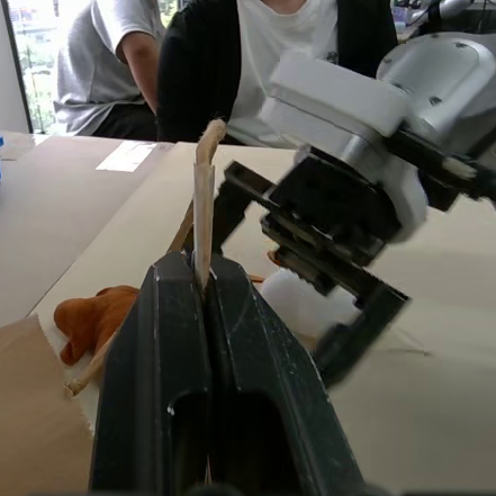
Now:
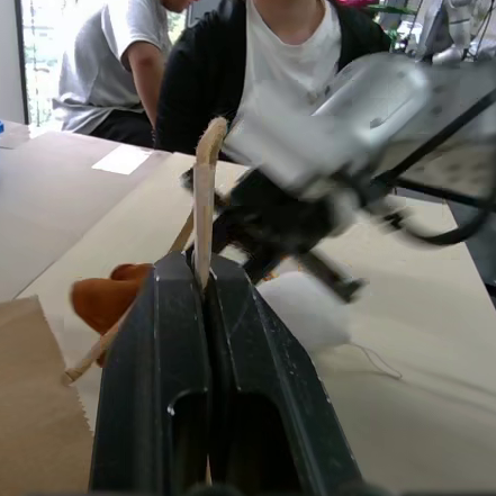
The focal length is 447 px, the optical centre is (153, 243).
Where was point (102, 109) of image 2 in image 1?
[104, 105]
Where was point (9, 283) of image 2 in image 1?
[22, 299]
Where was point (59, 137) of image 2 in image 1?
[61, 142]
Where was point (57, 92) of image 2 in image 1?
[57, 95]
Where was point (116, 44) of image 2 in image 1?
[109, 38]
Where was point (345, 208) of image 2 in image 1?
moved
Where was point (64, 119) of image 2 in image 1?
[68, 121]
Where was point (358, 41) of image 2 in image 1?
[354, 0]
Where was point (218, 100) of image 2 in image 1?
[217, 82]
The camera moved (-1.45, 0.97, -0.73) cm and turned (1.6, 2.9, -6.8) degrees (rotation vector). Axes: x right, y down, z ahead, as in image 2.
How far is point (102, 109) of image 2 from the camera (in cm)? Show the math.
In image 1: (104, 105)
Lens distortion: small
Corrected for the turn = (104, 105) rotated by (-1.6, -2.9, 6.8) degrees = (97, 112)
Shift in x = 97 - 102 = -5 px, too small to triangulate
Depth by eye ≈ 139.2 cm
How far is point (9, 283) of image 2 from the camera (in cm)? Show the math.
In image 1: (22, 299)
Lens distortion: small
Corrected for the turn = (22, 299) rotated by (-1.6, -2.9, 6.8) degrees = (-10, 295)
Shift in x = -10 - 9 = -19 px
Pixels from centre = -10 - 153 = -163 px
Depth = (focal length × move right - pixels from centre × move ahead) / shift = (447 × (-1.45) - (-163) × (-0.73)) / (-19) = (-648.15 - 118.99) / (-19) = -767.14 / (-19) = 40.4 cm
